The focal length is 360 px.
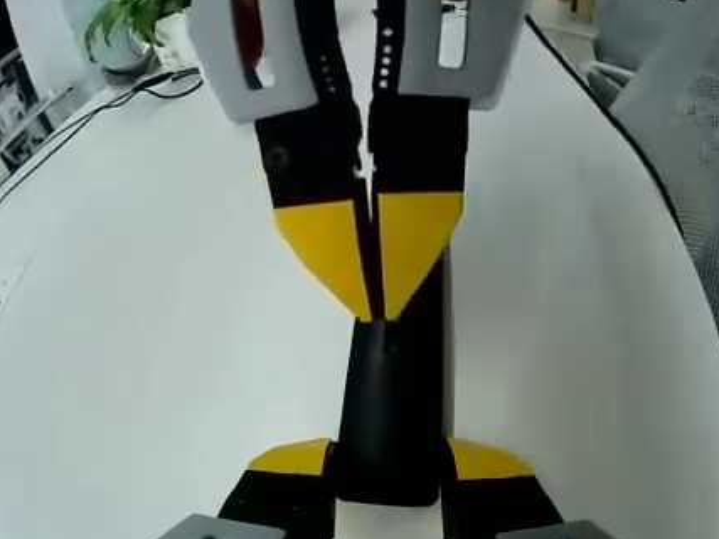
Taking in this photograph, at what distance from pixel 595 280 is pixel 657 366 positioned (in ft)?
0.190

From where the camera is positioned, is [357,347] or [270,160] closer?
[270,160]

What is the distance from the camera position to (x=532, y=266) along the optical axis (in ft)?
0.556

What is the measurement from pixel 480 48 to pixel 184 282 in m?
0.200

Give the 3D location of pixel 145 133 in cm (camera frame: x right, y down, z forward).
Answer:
(-28.2, -17.1, 37.7)

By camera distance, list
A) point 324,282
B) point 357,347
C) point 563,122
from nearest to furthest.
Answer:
point 324,282 < point 357,347 < point 563,122

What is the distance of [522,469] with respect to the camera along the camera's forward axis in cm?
7.8

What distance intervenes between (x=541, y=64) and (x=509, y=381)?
395 mm

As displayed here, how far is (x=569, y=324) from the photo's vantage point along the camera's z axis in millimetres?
146

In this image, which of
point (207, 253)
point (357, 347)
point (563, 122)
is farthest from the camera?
point (563, 122)

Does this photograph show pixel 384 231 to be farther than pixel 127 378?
No

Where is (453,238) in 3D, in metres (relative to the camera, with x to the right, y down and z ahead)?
(0.052, -0.017, 0.190)

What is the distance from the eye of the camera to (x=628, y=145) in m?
0.224

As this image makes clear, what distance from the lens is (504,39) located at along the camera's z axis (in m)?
0.069

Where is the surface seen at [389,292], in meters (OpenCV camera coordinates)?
(0.010, 0.008, 0.118)

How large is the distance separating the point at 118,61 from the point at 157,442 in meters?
0.836

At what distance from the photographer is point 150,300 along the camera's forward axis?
0.198 m

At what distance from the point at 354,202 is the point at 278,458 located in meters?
0.077

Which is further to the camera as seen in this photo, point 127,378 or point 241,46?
point 127,378

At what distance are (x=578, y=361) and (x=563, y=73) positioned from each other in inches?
14.20

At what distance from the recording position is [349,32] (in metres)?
0.503

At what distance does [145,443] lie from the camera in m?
0.140

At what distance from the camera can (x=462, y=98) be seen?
0.264 ft
